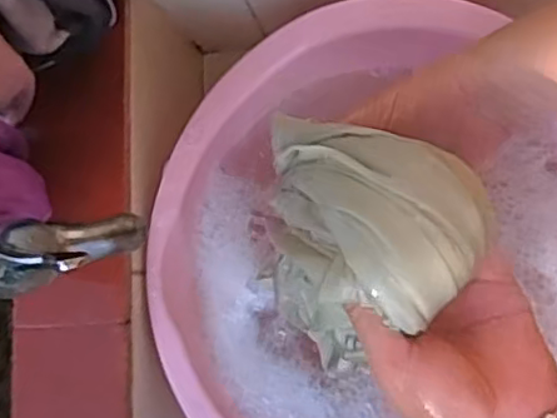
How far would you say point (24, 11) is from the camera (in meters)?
0.41

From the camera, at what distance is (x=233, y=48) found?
26.72 inches

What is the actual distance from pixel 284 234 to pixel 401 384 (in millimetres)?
96

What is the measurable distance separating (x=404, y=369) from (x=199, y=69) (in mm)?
436

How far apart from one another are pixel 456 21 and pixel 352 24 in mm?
72

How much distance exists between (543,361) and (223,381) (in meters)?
0.25

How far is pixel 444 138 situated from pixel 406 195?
0.12 m

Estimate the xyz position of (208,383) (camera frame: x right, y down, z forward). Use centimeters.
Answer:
(-4.7, 11.9, 51.2)

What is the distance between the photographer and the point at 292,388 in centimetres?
51.0

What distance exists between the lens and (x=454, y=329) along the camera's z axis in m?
0.34

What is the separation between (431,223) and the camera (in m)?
0.31

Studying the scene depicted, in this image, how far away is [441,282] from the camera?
0.31 metres

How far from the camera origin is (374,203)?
12.64 inches

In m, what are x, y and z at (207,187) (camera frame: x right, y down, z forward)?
(-0.053, -0.017, 0.553)

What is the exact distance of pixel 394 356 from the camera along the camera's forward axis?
1.047 feet

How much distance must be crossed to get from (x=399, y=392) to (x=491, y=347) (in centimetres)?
4.7

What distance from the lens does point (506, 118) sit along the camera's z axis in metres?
0.41

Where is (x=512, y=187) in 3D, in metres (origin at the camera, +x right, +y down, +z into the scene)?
(0.171, -0.016, 0.523)
